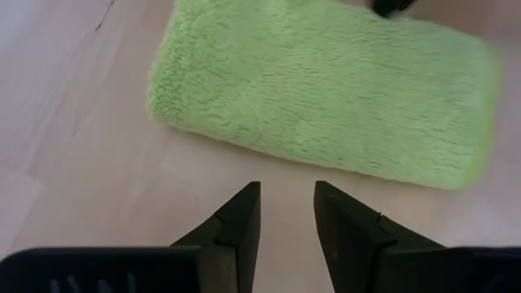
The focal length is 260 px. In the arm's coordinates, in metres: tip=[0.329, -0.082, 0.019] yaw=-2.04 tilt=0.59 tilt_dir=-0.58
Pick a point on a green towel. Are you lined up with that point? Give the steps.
Green towel: at (330, 86)
Going straight down, the gripper lands at: (279, 198)
Gap right in the image ≈ 0.025 m
Gap up in the image ≈ 0.055 m
Image right, in the arm's axes = (cos(yaw), sin(yaw)) = (cos(-2.04), sin(-2.04)) = (-0.452, -0.892)
Image up, in the arm's axes = (-sin(yaw), cos(yaw)) = (0.892, -0.452)
Move = gap right × image right + gap up × image up = 0.025 × (-0.452, -0.892) + 0.055 × (0.892, -0.452) = (0.038, -0.047) m
Goal = tip + move = (0.329, -0.082) + (0.038, -0.047) = (0.367, -0.129) m
Length of the move = √(0.038² + (-0.047)²) = 0.060 m
Lined up (within 0.02 m)? 0.060 ≥ 0.02, so no
